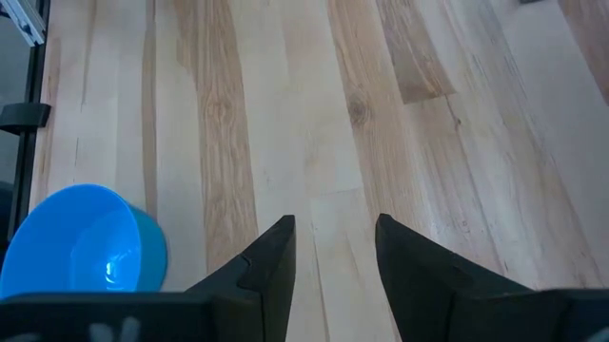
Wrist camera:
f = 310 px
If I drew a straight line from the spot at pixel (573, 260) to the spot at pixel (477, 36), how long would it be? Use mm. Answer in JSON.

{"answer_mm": 175}

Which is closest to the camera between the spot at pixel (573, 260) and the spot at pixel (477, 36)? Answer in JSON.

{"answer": "spot at pixel (573, 260)"}

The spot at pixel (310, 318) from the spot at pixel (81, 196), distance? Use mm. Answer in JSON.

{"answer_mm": 202}

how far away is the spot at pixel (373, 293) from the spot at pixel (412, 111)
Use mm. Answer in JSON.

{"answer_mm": 138}

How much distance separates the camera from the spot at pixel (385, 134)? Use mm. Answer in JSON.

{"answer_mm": 239}

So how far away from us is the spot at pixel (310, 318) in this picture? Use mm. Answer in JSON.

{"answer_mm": 218}

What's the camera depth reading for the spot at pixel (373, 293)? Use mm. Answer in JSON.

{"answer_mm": 214}

